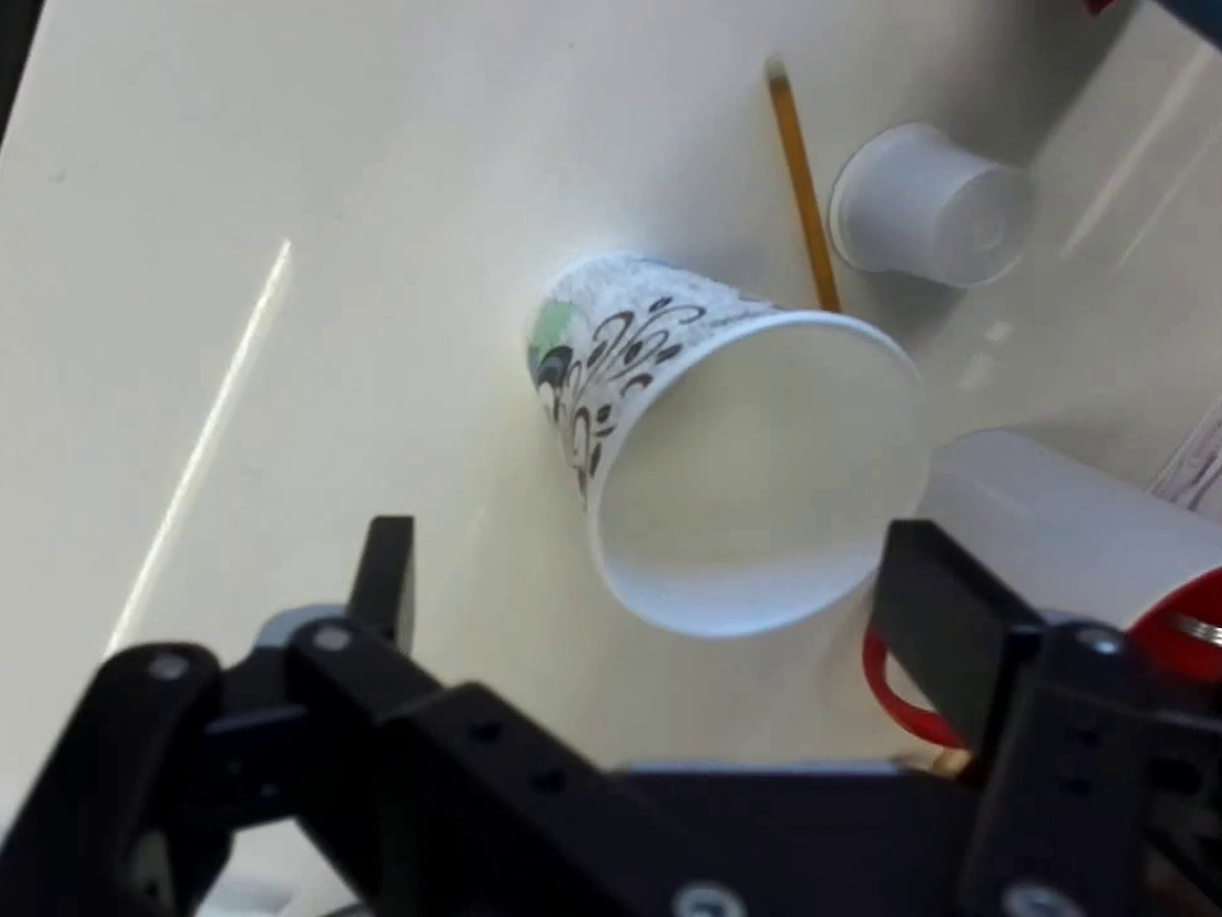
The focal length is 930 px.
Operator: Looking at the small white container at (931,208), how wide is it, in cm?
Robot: 6.0 centimeters
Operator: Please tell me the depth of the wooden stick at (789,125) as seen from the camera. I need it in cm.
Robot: 29.8 centimeters
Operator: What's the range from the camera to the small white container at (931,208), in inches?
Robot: 10.7 inches
